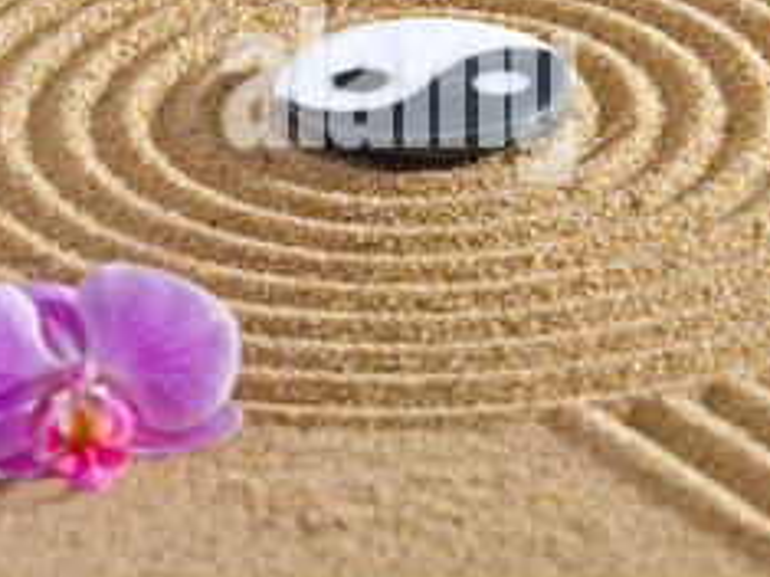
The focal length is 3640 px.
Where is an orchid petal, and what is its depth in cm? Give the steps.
Position in the image: (158, 342)
Edges: (96, 270), (217, 408)
Size in the image = √((217 - 96)² + (408 - 270)²) = 184 px
True size ≈ 3.4 cm
Depth = focal length × true size / size in the image = 3640 × 3.4 / 184 = 67.3 cm
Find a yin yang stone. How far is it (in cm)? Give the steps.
Position in the image: (424, 90)
Edges: (276, 93), (571, 80)
Size in the image = √((571 - 276)² + (93 - 80)²) = 295 px
True size ≈ 6.1 cm
Depth = focal length × true size / size in the image = 3640 × 6.1 / 295 = 75.3 cm
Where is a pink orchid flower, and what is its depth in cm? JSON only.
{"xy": [77, 372], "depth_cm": 66.5}
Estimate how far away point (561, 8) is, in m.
0.787
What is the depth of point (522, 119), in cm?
74.2
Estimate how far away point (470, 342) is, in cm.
69.8
